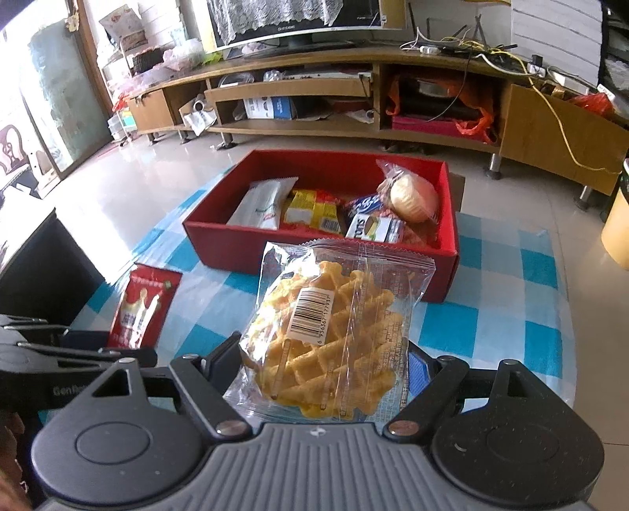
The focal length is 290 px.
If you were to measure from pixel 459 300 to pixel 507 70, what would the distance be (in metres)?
0.741

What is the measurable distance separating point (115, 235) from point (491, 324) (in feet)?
3.937

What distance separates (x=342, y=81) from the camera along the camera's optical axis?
2.417 ft

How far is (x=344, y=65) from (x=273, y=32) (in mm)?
388

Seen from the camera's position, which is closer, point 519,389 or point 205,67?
point 519,389

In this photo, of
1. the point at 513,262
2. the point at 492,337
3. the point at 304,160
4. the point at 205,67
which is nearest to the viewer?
the point at 492,337

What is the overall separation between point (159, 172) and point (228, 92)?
0.549 m

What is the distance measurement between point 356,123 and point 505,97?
0.526 metres

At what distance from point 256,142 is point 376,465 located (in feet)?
4.379

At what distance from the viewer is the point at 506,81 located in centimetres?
58.3

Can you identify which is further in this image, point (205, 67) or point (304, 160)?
point (205, 67)

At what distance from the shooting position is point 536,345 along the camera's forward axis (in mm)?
225

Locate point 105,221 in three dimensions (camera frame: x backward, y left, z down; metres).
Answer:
(-1.035, 0.931, -0.233)

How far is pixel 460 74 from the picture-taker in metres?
0.670

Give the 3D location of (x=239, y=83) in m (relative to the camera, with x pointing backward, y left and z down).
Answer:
(-0.916, 0.294, -0.725)

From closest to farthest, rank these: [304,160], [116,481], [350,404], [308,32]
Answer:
1. [116,481]
2. [350,404]
3. [304,160]
4. [308,32]

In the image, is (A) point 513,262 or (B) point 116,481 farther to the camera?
(A) point 513,262

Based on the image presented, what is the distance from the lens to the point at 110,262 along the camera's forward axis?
2.754ft

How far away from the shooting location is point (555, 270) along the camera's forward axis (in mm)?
277

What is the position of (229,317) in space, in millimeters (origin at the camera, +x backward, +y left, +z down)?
(-295, 91, 46)

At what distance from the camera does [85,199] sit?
1.270m

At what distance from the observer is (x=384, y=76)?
73.5cm

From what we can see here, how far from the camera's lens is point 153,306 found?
0.650 feet
